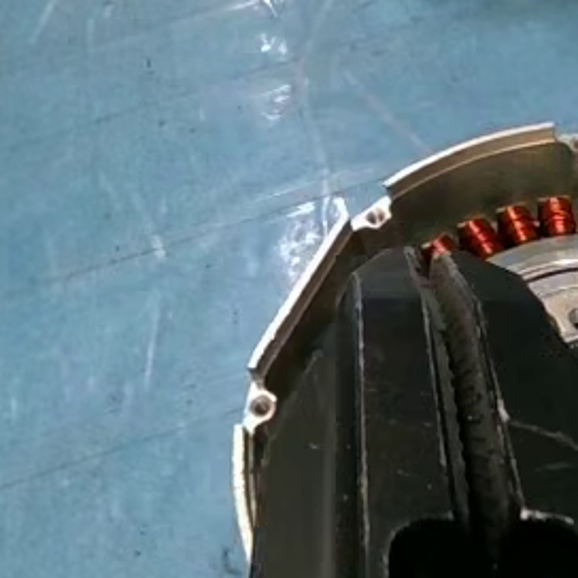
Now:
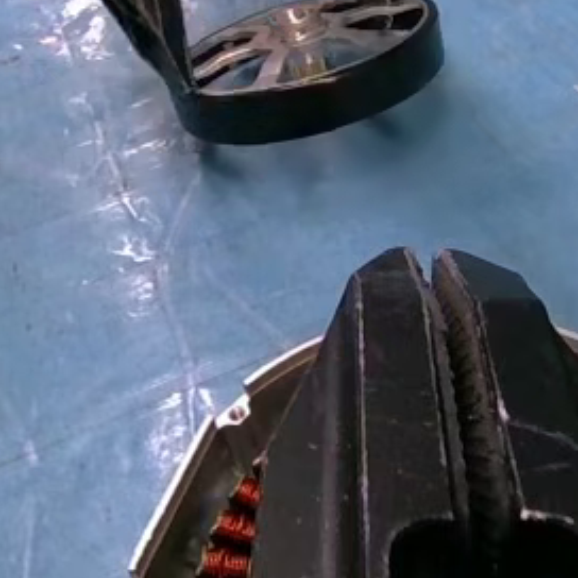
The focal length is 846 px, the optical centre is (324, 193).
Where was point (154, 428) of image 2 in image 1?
[284, 233]
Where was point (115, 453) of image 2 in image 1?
[243, 256]
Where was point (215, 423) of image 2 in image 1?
[350, 226]
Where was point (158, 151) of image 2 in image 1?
out of view
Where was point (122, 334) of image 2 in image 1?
[256, 136]
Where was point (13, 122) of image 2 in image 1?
out of view
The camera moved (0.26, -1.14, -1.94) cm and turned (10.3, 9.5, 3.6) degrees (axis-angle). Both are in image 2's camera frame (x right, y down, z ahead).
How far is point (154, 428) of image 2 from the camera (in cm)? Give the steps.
In image 1: (284, 233)
Lens distortion: small
Without the rotation = (284, 233) rotated by (-10.3, -9.5, -3.6) degrees = (145, 398)
Parallax in y = 398 - 428 = -30 px
Pixels from centre = 398 - 193 = 205 px
Depth = (focal length * move down - pixels from centre * move ahead) / parallax = (846 * (-1.14) - 205 * (-1.94)) / (-30) = (-964.44 - (-397.7)) / (-30) = -566.74 / (-30) = 18.9 cm
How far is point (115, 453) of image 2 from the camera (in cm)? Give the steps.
In image 1: (243, 256)
Lens distortion: small
Without the rotation = (243, 256) rotated by (-10.3, -9.5, -3.6) degrees = (102, 427)
Parallax in y = 427 - 453 = -26 px
Pixels from centre = 427 - 193 = 234 px
Depth = (focal length * move down - pixels from centre * move ahead) / parallax = (846 * (-1.14) - 234 * (-1.94)) / (-26) = (-964.44 - (-453.96)) / (-26) = -510.48 / (-26) = 19.6 cm
